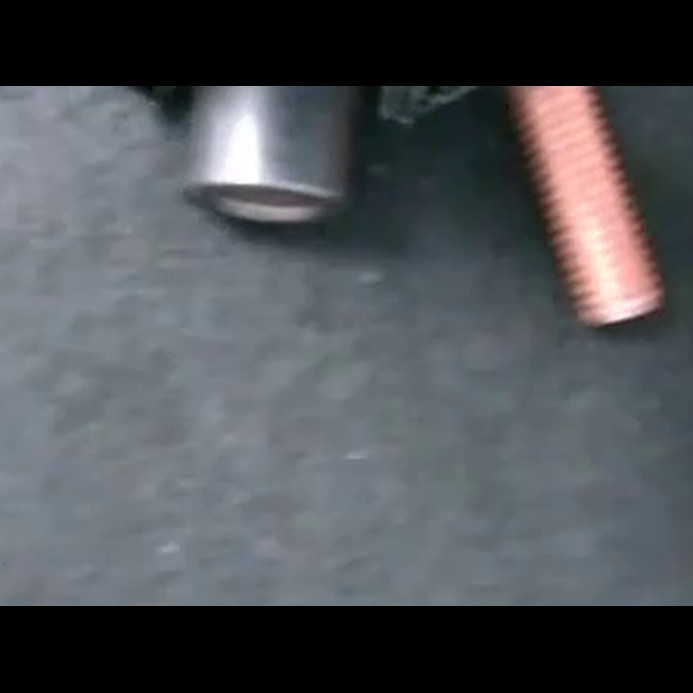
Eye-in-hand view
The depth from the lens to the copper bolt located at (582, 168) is 12.8 centimetres.
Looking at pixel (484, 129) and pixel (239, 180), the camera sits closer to pixel (239, 180).
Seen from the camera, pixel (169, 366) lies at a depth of 12.8 centimetres.
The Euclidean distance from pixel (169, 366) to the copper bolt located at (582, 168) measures 5.6 centimetres.
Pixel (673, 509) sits 12.9 centimetres from the camera.
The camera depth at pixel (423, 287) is 13.2 centimetres.
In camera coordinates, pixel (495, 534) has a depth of 12.8 centimetres.
